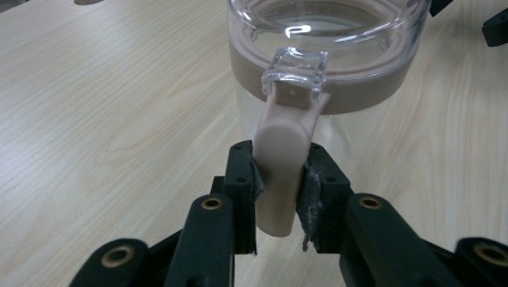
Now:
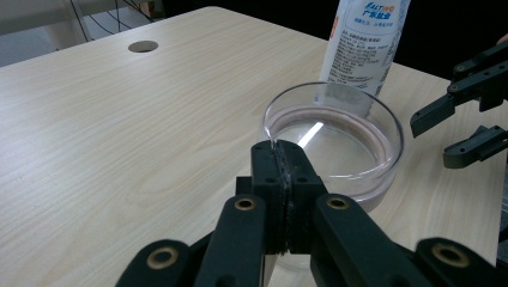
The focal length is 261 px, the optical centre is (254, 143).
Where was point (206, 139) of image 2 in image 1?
[180, 82]
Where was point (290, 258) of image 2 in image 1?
hidden
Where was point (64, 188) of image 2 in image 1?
[19, 161]
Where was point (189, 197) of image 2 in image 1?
[169, 147]
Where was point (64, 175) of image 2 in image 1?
[17, 147]
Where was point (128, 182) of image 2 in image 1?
[95, 142]
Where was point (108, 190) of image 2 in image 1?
[72, 155]
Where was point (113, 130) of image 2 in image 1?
[69, 91]
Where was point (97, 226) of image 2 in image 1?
[65, 195]
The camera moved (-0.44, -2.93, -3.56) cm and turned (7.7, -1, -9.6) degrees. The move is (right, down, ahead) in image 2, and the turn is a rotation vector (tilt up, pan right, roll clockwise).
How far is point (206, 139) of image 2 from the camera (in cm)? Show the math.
In image 1: (180, 82)
Lens distortion: small
Without the rotation = (180, 82) rotated by (-7.7, 1, 9.6) degrees = (195, 107)
Shift in y = 107 - 139 = -32 px
Pixels from centre = 107 - 143 = -36 px
Depth = (focal length × move down - pixels from centre × move ahead) / shift = (261 × (-2.93) - (-36) × (-3.56)) / (-32) = (-764.73 - 128.16) / (-32) = -892.89 / (-32) = 27.9 cm
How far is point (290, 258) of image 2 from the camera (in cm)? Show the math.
In image 1: hidden, so can't triangulate
Estimated depth ≈ 19.3 cm
